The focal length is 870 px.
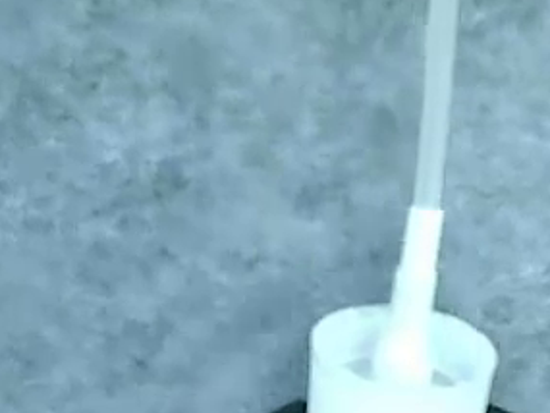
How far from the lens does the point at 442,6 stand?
105 millimetres

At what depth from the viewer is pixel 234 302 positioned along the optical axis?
11.9 cm

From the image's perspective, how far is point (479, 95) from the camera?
107 millimetres

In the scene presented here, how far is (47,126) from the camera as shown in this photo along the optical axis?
0.118 metres

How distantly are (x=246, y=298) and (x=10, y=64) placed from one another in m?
0.041

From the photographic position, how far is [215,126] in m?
0.114

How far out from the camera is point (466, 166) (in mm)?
109

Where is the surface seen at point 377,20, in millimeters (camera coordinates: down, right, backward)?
(-23, 12, -107)

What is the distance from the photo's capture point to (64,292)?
123 millimetres

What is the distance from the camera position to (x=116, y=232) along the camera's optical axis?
0.119m

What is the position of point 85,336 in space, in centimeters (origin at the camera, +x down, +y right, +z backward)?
(1.8, -2.6, -12.4)

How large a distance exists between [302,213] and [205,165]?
1.4 centimetres

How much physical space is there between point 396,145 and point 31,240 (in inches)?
1.98
